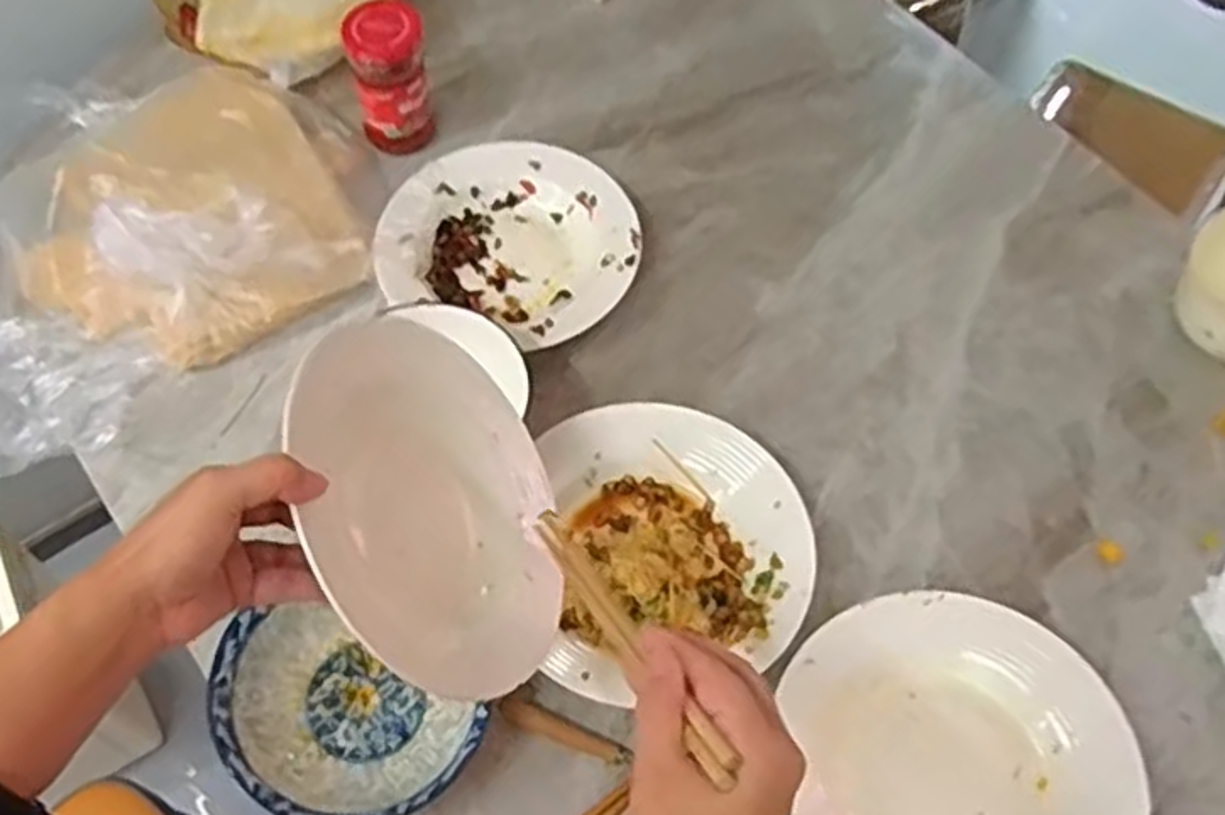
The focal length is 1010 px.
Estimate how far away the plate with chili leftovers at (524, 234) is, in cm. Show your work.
Opposite edges: (372, 246), (642, 246)
True size ≈ 22.2 cm
Size in the image = 642 - 372 = 270 px
Distance = focal length * true size / size in the image = 1010 * 22.2 / 270 = 83.0 cm
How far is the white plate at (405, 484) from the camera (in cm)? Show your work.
Opposite edges: (395, 313), (452, 701)
True size ≈ 21.5 cm
Size in the image = sqrt((452 - 395)^2 + (701 - 313)^2) = 392 px
Distance = focal length * true size / size in the image = 1010 * 21.5 / 392 = 55.4 cm
